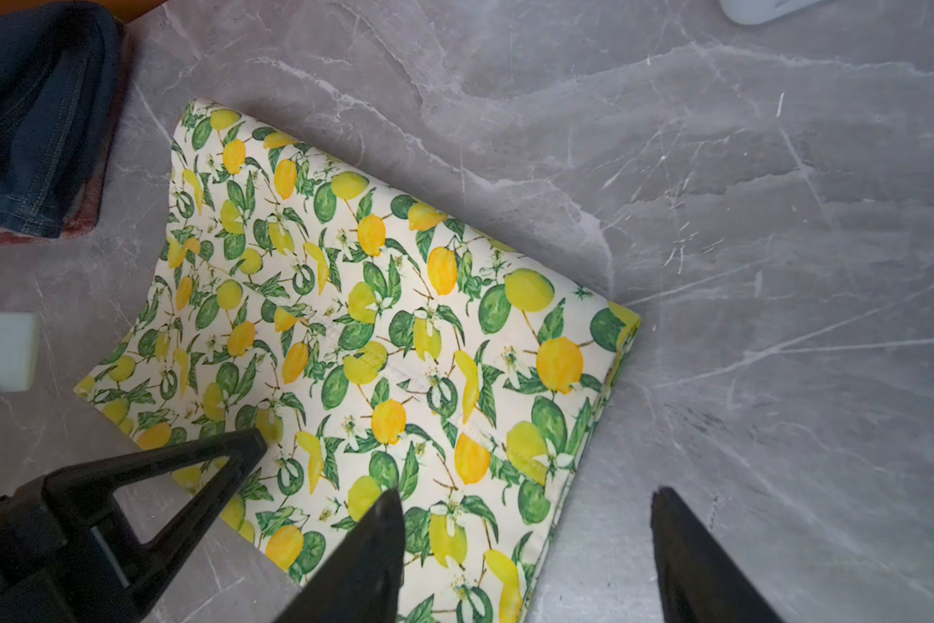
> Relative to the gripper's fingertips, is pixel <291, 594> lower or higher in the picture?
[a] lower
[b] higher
a
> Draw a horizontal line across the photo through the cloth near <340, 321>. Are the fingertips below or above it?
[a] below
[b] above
a
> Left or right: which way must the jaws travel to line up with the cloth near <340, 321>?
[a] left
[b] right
a
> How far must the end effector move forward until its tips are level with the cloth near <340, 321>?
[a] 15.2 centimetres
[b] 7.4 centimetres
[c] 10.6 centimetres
a
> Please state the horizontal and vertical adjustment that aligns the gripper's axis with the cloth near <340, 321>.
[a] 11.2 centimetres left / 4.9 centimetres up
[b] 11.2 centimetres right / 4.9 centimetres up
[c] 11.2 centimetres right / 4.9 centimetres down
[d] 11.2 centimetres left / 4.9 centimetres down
d
